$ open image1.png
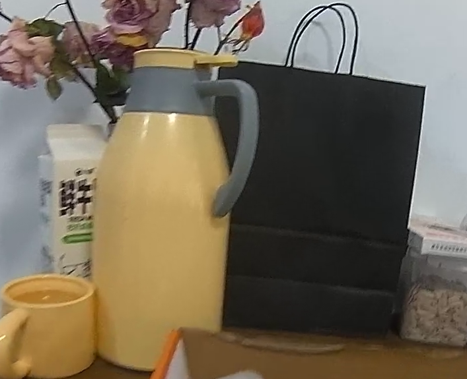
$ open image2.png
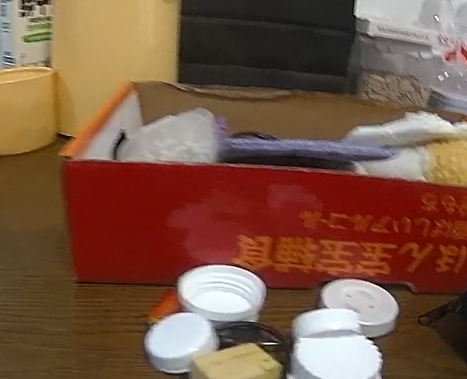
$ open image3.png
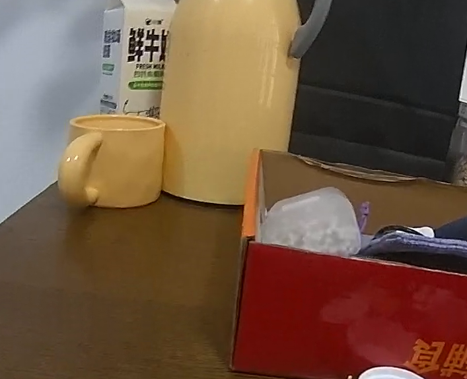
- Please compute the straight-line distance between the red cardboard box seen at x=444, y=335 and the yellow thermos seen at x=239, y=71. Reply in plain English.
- As the crow flies, the red cardboard box seen at x=444, y=335 to the yellow thermos seen at x=239, y=71 is 12.7 inches.
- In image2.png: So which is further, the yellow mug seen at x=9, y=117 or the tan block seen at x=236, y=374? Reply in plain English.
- Between the tan block seen at x=236, y=374 and the yellow mug seen at x=9, y=117, the one that lies farther from the camera is the yellow mug.
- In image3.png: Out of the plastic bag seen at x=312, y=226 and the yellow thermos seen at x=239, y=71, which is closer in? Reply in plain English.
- Comparing how far the plastic bag seen at x=312, y=226 and the yellow thermos seen at x=239, y=71 are from the camera, the nearer is the plastic bag.
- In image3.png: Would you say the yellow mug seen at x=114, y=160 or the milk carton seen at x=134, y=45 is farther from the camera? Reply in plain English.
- Of the yellow mug seen at x=114, y=160 and the milk carton seen at x=134, y=45, the one farther from the camera is the milk carton.
